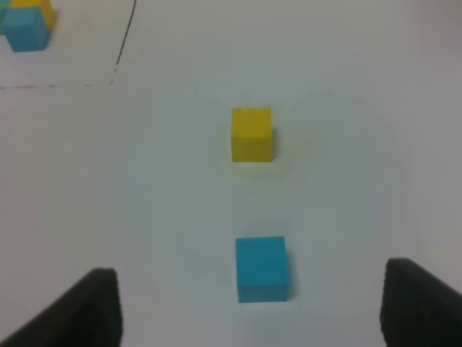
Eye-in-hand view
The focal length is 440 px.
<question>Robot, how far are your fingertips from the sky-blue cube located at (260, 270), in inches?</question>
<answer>8.9</answer>
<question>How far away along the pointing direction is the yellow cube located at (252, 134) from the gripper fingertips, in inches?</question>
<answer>12.1</answer>
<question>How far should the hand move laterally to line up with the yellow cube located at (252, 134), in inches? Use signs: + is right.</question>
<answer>1.0</answer>
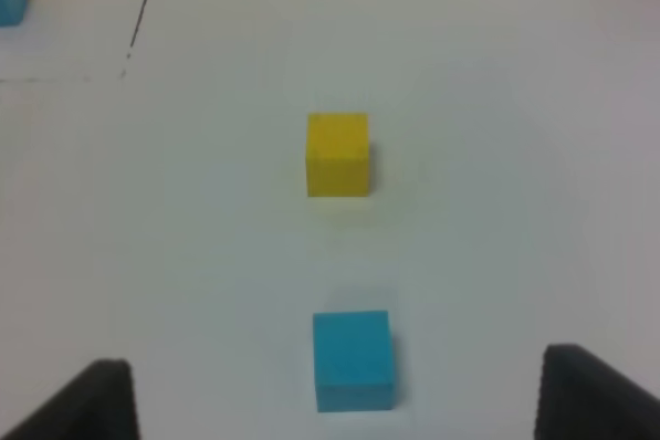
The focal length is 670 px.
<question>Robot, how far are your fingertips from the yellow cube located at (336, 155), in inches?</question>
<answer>12.3</answer>
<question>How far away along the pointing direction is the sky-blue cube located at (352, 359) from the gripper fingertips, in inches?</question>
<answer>7.4</answer>
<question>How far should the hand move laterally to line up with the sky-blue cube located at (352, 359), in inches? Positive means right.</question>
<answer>1.0</answer>
